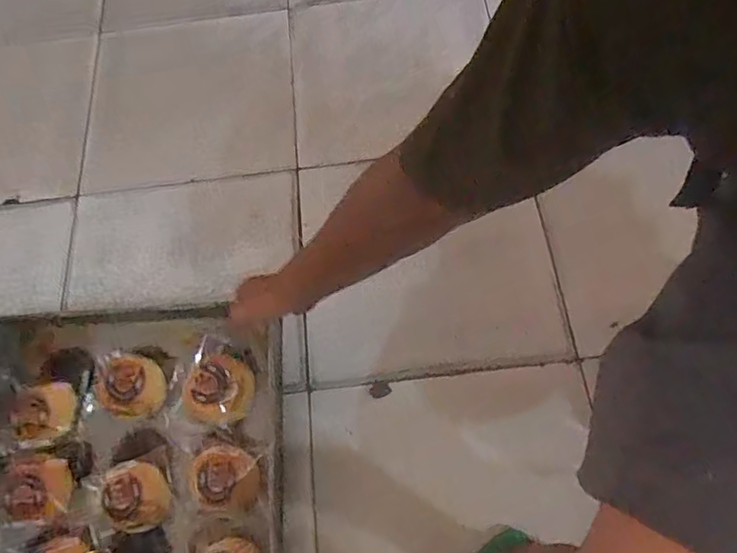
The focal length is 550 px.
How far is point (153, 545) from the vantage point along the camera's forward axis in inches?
28.28

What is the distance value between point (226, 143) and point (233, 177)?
0.08 m

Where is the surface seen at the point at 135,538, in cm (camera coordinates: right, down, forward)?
(-30.5, 34.2, 72.2)

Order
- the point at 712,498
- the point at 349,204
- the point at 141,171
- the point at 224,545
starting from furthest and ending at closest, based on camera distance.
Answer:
the point at 141,171 → the point at 224,545 → the point at 349,204 → the point at 712,498

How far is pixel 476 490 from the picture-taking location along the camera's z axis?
2.425ft

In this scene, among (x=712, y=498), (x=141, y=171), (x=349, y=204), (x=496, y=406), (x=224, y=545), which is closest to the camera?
(x=712, y=498)

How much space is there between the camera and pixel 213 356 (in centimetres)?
77.7

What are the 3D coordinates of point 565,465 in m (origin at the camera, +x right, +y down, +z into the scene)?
(0.259, 0.249, 0.728)

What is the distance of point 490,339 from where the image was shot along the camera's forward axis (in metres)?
0.83

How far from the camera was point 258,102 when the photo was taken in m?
1.05

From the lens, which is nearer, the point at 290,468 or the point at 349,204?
the point at 349,204

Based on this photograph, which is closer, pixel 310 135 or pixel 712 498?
pixel 712 498

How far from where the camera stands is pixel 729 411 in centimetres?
28.5

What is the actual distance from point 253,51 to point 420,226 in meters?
0.74

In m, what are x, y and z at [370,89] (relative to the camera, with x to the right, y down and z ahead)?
(0.004, -0.370, 1.095)

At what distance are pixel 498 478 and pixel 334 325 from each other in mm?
314

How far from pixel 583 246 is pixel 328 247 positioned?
482mm

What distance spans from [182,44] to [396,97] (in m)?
0.42

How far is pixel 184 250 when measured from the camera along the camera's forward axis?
0.98 meters

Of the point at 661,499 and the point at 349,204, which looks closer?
the point at 661,499

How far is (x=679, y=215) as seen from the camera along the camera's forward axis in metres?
0.84

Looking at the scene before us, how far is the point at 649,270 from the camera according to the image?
83.4cm

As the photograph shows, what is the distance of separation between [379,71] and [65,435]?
2.720 feet
